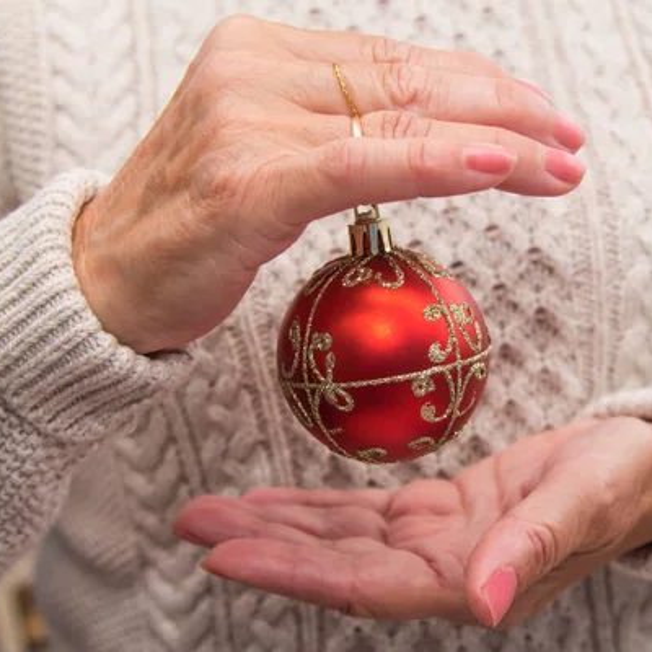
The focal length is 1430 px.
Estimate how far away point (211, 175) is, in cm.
41.1
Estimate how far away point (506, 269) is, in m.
0.565
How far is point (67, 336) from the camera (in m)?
0.447
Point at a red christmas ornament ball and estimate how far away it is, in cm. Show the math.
Location: (383, 356)
Edge pixels: (369, 462), (396, 250)
Size in the image = sqrt((396 - 369)^2 + (462 - 250)^2) = 214 px
Real size ≈ 6.5 cm
Depth = focal length * real size / size in the image = 1430 * 6.5 / 214 = 43.4 cm
